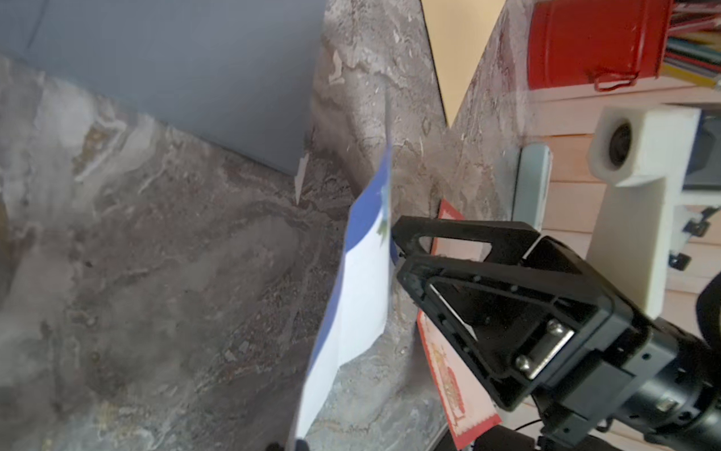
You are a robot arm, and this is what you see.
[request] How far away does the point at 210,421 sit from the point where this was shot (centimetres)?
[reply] 12.8 cm
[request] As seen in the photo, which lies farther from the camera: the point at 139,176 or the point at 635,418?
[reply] the point at 635,418
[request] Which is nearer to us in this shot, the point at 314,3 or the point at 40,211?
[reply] the point at 40,211
